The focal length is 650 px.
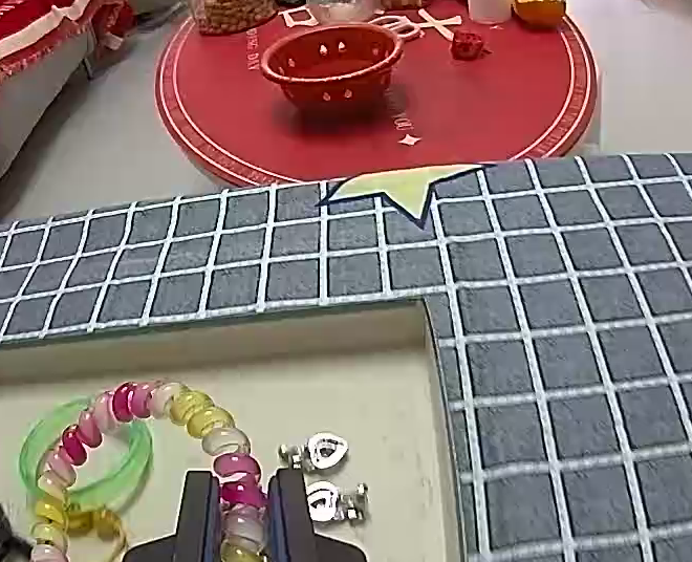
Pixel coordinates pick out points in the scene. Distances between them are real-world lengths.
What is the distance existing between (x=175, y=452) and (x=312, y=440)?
0.248 ft

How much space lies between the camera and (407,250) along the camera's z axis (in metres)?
0.43

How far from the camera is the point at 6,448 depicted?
1.119ft

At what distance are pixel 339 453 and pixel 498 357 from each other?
106 mm

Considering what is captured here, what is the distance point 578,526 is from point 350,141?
56.9cm

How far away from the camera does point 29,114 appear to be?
5.360ft

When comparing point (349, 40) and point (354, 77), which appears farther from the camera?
point (349, 40)

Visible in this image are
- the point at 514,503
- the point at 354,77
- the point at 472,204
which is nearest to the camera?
the point at 514,503

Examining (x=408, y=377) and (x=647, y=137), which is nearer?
(x=408, y=377)

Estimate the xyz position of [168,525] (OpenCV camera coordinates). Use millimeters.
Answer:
(-86, 121, 294)

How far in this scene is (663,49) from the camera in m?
1.80

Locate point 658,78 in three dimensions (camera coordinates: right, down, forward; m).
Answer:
(0.937, -0.599, 1.678)

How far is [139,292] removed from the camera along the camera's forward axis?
432mm

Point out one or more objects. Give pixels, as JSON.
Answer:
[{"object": "bead bracelet", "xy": [149, 410]}]

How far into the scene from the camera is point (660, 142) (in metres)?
1.45

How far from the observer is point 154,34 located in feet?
7.98

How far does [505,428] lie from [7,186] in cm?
177.8

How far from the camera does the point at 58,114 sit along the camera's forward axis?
78.79 inches
